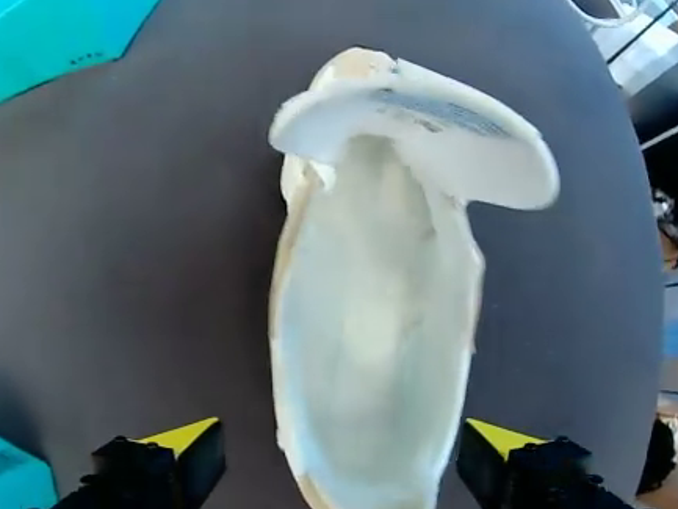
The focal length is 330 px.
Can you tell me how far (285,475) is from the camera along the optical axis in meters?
0.190

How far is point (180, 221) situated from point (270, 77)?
0.145 meters

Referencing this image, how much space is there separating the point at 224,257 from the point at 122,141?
0.153 meters

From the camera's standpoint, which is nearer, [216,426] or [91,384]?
[216,426]

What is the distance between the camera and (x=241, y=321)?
0.212 metres

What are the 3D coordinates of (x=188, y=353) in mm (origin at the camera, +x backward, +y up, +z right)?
(-204, -65, -104)

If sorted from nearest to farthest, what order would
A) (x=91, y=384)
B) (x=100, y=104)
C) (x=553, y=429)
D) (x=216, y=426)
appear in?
1. (x=216, y=426)
2. (x=91, y=384)
3. (x=553, y=429)
4. (x=100, y=104)

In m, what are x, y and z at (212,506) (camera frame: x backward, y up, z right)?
(-0.178, -0.182, -0.096)

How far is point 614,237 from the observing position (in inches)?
10.11

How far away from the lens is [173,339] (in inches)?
8.08

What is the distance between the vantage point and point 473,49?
290mm

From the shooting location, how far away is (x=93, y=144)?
23.3cm

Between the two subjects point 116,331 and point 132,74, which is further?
point 132,74

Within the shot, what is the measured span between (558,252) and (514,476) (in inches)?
9.64

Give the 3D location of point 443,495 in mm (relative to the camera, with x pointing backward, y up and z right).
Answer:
(-193, -180, 81)

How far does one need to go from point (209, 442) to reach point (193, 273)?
15.3 cm

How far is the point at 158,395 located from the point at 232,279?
0.101 m

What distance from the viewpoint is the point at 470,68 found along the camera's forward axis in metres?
0.281

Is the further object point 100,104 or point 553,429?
point 100,104

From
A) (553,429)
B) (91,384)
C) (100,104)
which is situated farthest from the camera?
(100,104)

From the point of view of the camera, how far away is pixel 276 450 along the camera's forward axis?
0.637ft

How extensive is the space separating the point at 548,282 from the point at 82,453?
0.420m

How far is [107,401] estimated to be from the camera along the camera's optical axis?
189mm
